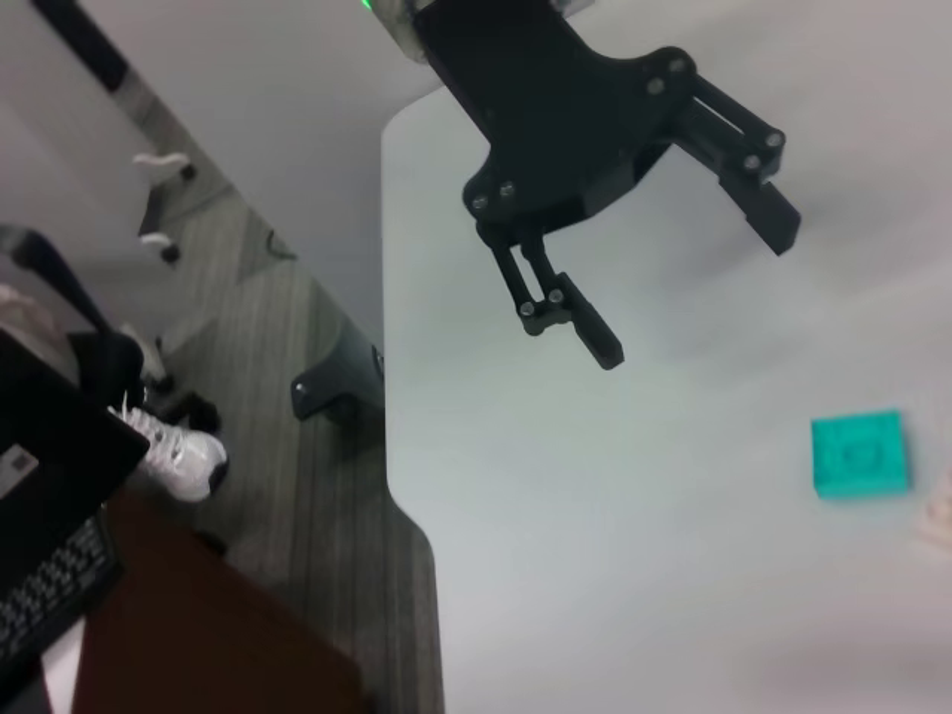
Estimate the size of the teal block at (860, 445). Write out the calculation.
True size ≈ 3.2 cm
Endpoints: (858, 414), (864, 497)
Apparent size = √((864 − 858)² + (497 − 414)²) = 83 px
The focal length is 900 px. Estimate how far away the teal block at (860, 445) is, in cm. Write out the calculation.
Depth = focal length × true size ÷ apparent size = 900 × 3.2 ÷ 83 = 34.7 cm
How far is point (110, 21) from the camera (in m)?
0.617
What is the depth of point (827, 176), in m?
0.442
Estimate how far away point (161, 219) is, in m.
2.607
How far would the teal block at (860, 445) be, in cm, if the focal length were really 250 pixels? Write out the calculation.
Depth = focal length × true size ÷ apparent size = 250 × 3.2 ÷ 83 = 9.6 cm
